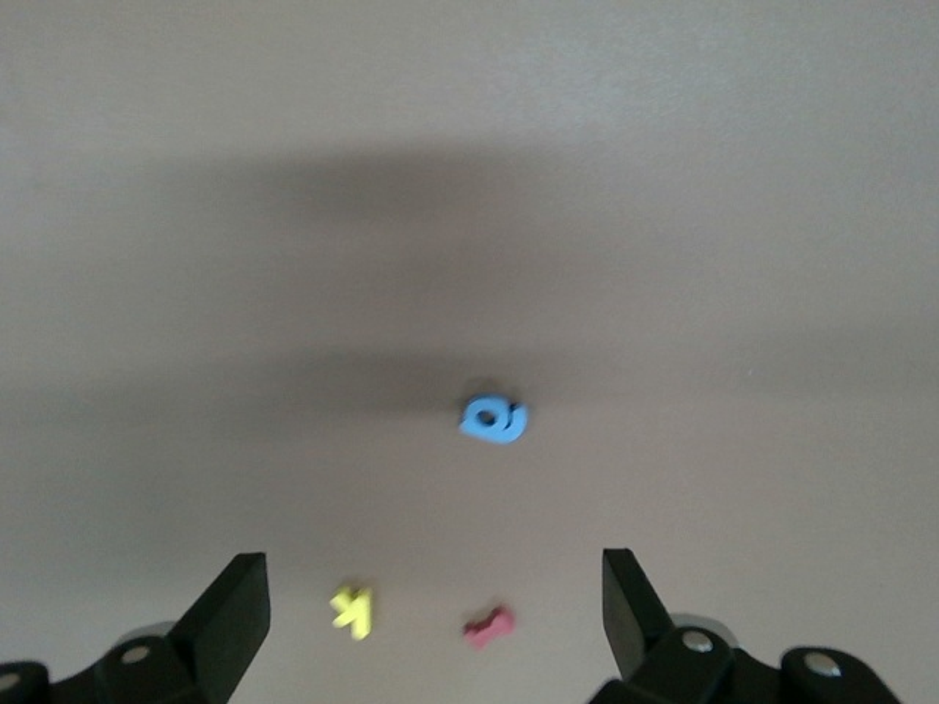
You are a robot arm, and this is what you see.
Can you see if the red letter at (489,628) is left of the fingertips? Return a boolean. False
After a 30 cm push forward along its pointing axis, is the end effector still shy of the red letter at (489,628)? Return a boolean. False
On the wrist camera, does the arm need to shift up or down to be pointed dead at the red letter at (489,628)? down
